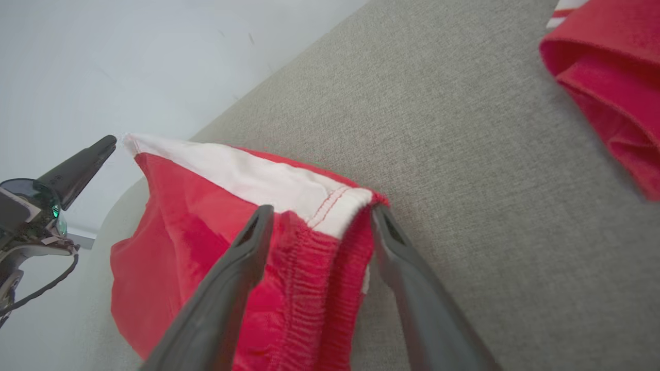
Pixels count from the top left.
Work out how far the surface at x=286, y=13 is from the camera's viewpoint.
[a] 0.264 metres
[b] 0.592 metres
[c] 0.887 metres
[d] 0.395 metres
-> d
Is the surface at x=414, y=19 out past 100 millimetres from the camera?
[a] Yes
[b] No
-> a
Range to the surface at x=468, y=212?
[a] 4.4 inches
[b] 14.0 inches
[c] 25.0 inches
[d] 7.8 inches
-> a
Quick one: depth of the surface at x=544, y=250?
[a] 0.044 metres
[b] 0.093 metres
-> b
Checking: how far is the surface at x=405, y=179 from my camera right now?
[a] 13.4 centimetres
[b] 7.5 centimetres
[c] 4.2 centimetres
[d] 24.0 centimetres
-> a
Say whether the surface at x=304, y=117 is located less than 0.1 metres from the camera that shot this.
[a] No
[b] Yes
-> a
